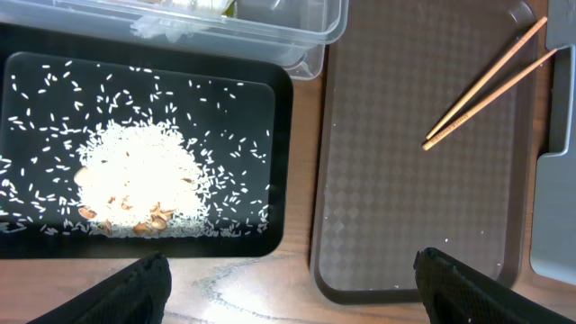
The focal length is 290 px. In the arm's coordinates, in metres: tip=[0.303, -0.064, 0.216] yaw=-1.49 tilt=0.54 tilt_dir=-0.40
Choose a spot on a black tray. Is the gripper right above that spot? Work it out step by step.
Black tray: pixel (32, 43)
Spot straight below the gripper: (233, 197)
Error right in the image ≈ -0.176 m
Error up in the image ≈ 0.140 m
Image right, in the arm's axes = (cos(yaw), sin(yaw)) = (cos(-1.49), sin(-1.49)) = (0.081, -0.997)
Image up, in the arm's axes = (-sin(yaw), cos(yaw)) = (0.997, 0.081)
Move = error right · image right + error up · image up = -0.176 · (0.081, -0.997) + 0.140 · (0.997, 0.081) = (0.125, 0.187) m
Goal = tip + move = (0.303, -0.064) + (0.125, 0.187) = (0.428, 0.123) m
Length of the move = √(0.125² + 0.187²) = 0.225 m
Lined up (within 0.02 m)? 0.225 ≥ 0.02, so no
